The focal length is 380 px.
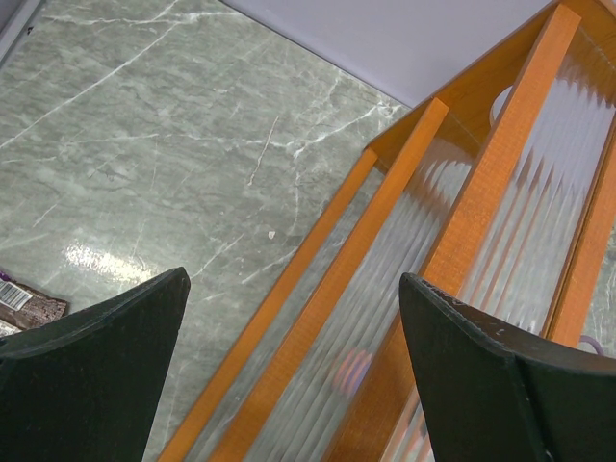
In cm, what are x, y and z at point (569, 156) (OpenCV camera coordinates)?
(17.5, -5.1, 24.8)

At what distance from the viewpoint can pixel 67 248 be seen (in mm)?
379

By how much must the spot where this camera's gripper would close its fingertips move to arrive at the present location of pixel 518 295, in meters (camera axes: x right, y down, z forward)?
(0.125, 0.018, 0.061)

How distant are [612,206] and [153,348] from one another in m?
0.285

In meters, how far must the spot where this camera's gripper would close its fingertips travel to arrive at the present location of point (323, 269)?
0.330

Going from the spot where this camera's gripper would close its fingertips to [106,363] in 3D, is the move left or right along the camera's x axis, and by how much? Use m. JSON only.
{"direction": "left", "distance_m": 0.042}

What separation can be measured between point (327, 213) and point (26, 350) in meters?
0.414

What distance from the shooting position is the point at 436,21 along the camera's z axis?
0.459m

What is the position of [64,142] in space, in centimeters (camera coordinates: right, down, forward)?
(-25.7, -9.6, 39.6)

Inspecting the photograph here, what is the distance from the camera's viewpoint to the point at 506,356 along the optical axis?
0.229 feet

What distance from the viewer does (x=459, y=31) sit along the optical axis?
1.519ft

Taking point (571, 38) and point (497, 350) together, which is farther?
point (571, 38)

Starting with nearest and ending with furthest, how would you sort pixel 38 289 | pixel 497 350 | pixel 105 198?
pixel 497 350
pixel 38 289
pixel 105 198

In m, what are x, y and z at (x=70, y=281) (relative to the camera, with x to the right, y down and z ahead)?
(-0.237, 0.048, 0.375)

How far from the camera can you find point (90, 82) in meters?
0.417

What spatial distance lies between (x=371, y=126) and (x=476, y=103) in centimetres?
19.9

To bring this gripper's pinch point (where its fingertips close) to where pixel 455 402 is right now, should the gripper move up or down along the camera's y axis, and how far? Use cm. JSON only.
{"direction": "down", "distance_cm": 2.4}

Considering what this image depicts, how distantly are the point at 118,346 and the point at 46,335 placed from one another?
0.018 m

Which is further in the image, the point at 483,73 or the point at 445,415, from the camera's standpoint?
the point at 483,73

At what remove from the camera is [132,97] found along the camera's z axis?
0.431m

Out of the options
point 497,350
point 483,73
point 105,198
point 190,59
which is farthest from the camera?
point 190,59

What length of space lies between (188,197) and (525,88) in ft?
1.122

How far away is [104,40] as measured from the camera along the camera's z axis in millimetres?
430

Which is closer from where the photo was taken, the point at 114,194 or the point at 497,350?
the point at 497,350

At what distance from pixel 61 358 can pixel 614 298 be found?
0.876 meters

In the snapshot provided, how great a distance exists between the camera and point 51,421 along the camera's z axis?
0.071 meters

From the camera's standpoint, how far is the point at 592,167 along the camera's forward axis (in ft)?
0.837
